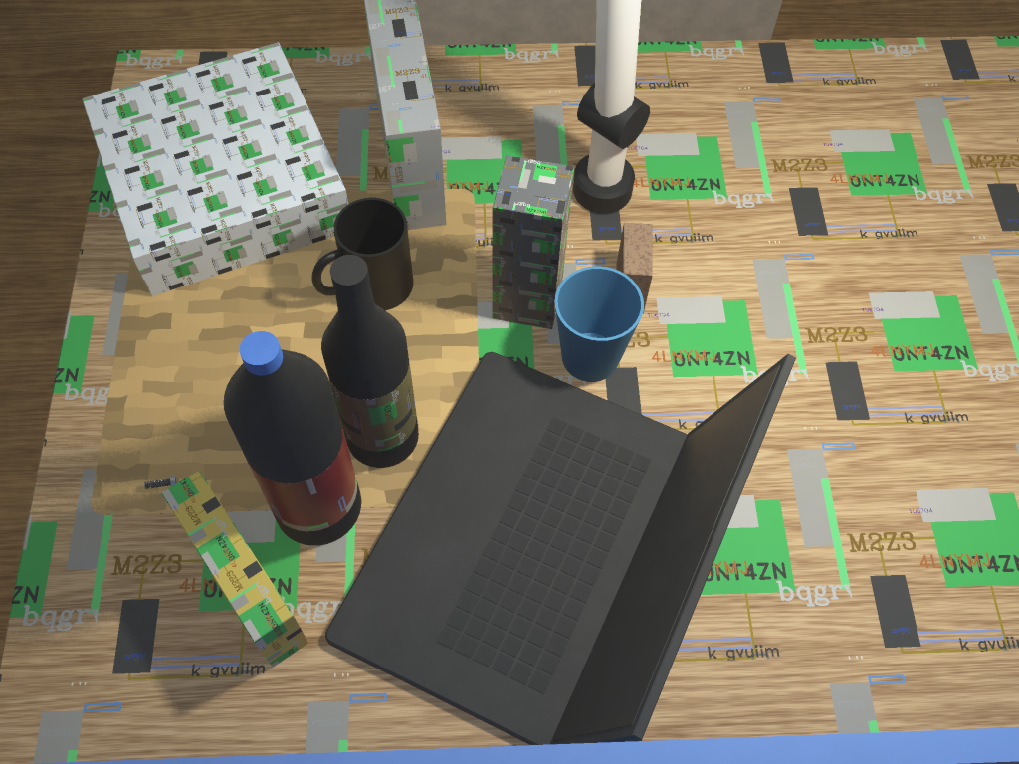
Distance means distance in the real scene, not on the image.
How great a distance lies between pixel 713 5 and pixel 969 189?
131.1 cm

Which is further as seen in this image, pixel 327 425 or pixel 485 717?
pixel 485 717

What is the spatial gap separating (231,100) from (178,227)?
18.6 centimetres

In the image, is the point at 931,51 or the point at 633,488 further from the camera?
the point at 931,51

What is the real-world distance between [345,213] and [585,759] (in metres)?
0.670

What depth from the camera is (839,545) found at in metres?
1.062

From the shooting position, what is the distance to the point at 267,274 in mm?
1210

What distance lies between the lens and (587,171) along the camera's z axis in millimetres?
1241

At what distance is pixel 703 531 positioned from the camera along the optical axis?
864 mm

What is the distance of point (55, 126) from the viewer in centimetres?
239.7

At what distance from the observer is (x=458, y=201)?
1.264 m

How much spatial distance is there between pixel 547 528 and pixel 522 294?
0.252m

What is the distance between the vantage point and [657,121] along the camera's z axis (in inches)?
52.34

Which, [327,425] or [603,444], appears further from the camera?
[603,444]

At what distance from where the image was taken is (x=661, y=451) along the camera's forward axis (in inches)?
43.17

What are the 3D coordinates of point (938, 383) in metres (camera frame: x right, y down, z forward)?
(0.467, 0.002, 1.154)

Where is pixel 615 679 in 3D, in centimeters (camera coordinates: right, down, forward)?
(8.7, 24.4, 86.9)
